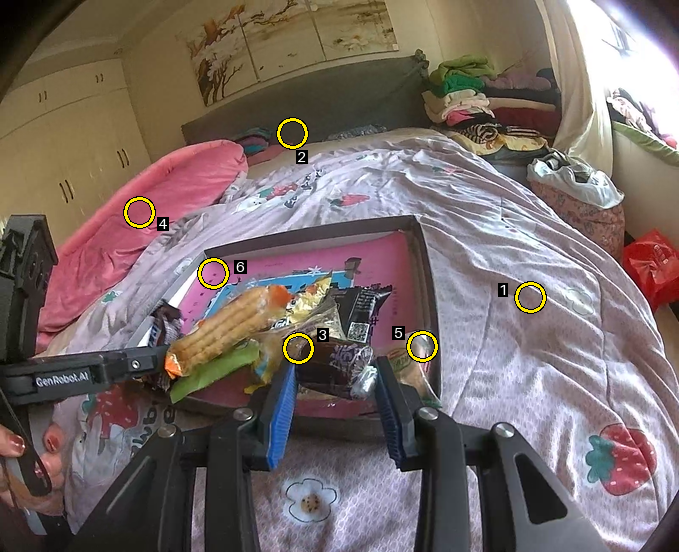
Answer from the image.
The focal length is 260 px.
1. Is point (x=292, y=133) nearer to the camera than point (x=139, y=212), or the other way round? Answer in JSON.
{"result": "point (x=139, y=212)"}
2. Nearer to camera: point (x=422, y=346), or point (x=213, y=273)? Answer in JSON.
{"result": "point (x=422, y=346)"}
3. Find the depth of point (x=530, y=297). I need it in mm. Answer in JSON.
{"result_mm": 172}
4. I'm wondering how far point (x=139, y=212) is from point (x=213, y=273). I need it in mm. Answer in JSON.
{"result_mm": 554}
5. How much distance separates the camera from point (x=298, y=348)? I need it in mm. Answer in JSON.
{"result_mm": 149}
